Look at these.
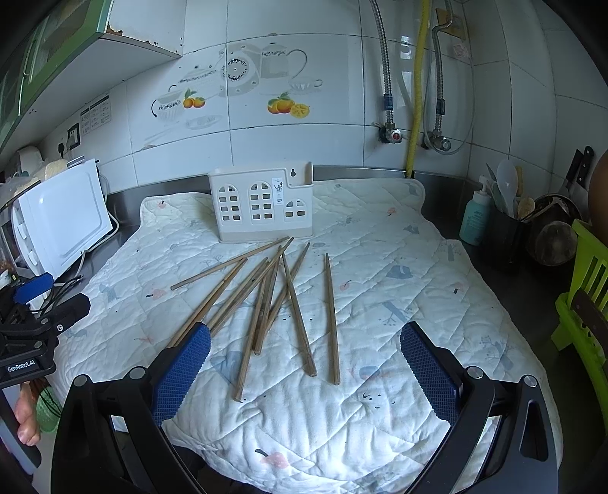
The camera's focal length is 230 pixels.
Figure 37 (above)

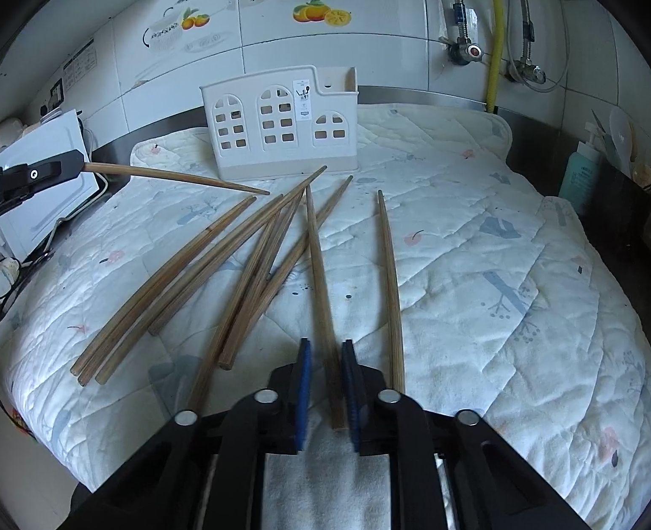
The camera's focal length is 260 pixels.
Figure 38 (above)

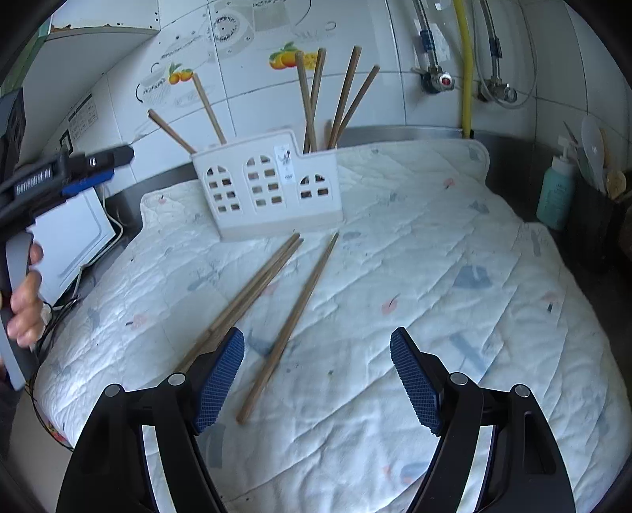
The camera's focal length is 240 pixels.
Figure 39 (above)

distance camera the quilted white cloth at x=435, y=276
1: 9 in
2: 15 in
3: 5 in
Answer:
1
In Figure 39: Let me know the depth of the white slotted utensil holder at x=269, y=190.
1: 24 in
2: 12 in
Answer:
2
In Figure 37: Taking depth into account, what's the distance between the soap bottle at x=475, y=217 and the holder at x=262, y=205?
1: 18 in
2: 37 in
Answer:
1
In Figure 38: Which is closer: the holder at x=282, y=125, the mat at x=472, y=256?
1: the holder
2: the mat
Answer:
2
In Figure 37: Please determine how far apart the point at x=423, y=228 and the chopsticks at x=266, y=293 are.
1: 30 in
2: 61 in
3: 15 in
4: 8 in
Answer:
3
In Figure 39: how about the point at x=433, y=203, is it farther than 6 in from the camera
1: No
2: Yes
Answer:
2
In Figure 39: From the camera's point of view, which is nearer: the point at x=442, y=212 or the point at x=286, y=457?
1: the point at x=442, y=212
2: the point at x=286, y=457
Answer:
2
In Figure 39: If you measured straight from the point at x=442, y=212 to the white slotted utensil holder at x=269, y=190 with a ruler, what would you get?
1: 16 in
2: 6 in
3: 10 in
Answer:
3
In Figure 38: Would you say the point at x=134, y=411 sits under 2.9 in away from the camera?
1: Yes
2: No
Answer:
2
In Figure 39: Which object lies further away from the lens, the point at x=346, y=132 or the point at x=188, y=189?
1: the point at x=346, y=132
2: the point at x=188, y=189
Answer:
2
